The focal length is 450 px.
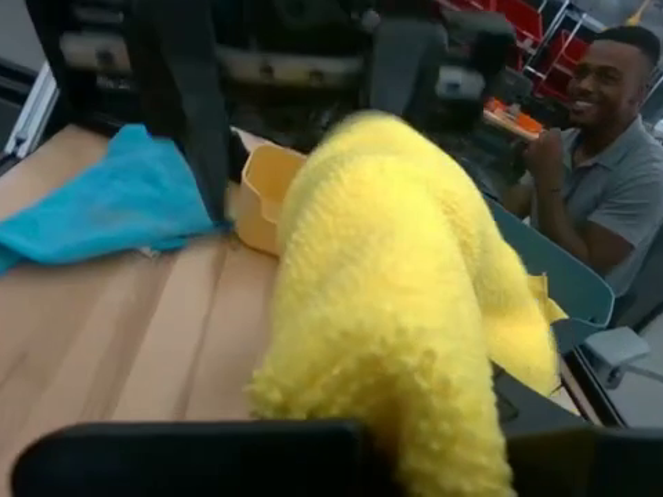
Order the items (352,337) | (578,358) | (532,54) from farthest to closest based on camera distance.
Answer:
(532,54) > (578,358) > (352,337)

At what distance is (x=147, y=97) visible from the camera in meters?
0.159

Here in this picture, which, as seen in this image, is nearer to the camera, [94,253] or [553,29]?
[94,253]

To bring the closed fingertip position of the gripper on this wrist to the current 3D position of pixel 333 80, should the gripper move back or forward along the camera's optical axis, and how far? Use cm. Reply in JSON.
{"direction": "forward", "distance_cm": 6.3}

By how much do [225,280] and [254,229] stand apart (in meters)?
0.071

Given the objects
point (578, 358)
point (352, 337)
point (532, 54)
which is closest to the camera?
point (352, 337)

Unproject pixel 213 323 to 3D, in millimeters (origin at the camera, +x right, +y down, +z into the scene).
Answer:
(-106, 68, 410)

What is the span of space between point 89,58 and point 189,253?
318mm

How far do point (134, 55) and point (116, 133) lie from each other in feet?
1.593

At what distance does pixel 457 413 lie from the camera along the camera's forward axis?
0.055 m

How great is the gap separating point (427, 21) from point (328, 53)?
38mm

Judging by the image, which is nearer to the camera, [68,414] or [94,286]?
[68,414]

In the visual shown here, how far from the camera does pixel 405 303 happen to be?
6.1cm

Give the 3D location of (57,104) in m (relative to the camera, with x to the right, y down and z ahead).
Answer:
(-0.317, -0.167, 0.532)

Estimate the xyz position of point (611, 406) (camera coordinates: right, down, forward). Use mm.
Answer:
(351, 198, 539)

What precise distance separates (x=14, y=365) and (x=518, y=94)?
143.26 inches

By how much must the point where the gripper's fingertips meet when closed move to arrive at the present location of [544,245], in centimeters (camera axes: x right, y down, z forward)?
(28.5, -2.4, 50.6)

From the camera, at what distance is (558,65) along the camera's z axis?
13.086 feet

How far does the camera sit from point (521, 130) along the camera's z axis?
9.183ft

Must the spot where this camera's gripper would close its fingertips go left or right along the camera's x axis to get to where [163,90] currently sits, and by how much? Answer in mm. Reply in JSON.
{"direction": "left", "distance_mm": 72}

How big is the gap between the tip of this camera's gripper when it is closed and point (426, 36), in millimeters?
103

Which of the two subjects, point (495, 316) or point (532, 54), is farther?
point (532, 54)

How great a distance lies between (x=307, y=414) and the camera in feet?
0.198

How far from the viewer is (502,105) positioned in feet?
9.724

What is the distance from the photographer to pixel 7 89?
54.9 centimetres

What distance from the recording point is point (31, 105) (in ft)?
1.626

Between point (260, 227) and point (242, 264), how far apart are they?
45 mm
